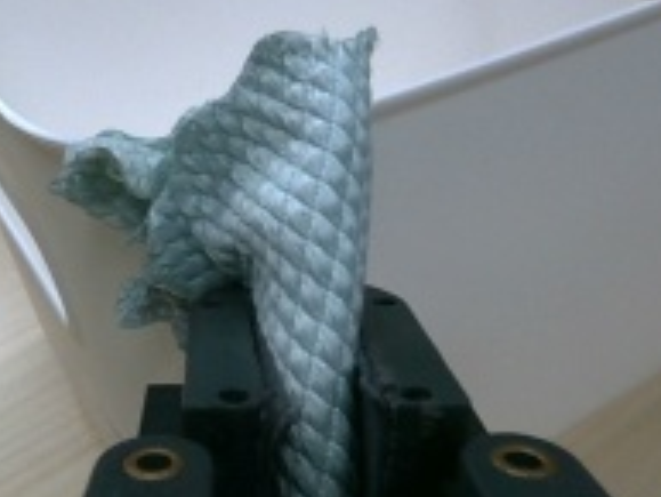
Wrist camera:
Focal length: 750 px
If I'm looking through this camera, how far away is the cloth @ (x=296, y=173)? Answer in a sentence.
The camera's distance to the cloth @ (x=296, y=173) comes out to 9.4 cm.

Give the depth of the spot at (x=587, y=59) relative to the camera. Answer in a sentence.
From the viewpoint of this photo, the spot at (x=587, y=59) is 15.3 cm away.

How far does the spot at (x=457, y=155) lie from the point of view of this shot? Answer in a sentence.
The camera's distance to the spot at (x=457, y=155) comes out to 14.1 cm.

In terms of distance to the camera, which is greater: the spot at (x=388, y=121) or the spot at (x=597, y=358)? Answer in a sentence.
Of the spot at (x=388, y=121) and the spot at (x=597, y=358), the camera is farther from the spot at (x=597, y=358).

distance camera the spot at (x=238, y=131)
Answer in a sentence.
The z-distance from the camera to the spot at (x=238, y=131) is 9.6 cm.

